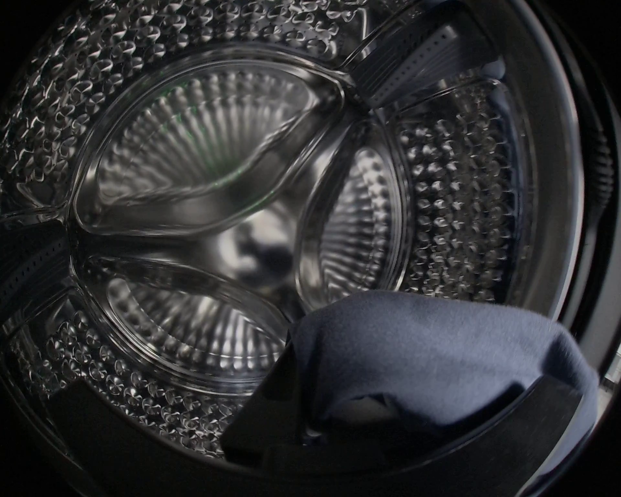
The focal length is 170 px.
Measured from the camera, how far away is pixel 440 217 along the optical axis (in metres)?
0.20

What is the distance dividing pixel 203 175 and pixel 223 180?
0.073ft

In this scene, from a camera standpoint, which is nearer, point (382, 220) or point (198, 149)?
point (198, 149)

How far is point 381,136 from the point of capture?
215 millimetres

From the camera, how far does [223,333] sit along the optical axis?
18.2cm

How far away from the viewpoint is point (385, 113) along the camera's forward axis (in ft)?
0.64

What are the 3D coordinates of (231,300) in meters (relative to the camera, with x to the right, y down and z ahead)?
(-0.091, 0.061, 0.178)

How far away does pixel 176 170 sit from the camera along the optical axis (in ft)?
0.43

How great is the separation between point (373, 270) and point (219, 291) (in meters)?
0.24

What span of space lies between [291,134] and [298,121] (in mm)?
23

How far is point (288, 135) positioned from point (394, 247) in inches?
9.82

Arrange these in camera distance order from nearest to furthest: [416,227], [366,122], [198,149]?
[198,149]
[366,122]
[416,227]

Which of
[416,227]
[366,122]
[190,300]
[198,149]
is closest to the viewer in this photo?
[198,149]

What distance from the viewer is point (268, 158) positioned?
15.5cm

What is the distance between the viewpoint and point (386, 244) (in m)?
0.29

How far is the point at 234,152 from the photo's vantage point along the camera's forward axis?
14.5 cm

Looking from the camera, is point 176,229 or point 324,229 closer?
point 176,229

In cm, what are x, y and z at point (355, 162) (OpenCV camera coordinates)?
(6.3, -11.9, 21.4)

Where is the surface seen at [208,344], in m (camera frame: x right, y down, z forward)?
(-0.128, 0.121, 0.172)

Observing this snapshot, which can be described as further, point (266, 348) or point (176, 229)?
point (266, 348)

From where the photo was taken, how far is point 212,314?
176 mm

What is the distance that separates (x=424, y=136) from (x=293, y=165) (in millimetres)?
185

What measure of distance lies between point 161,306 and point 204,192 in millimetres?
145
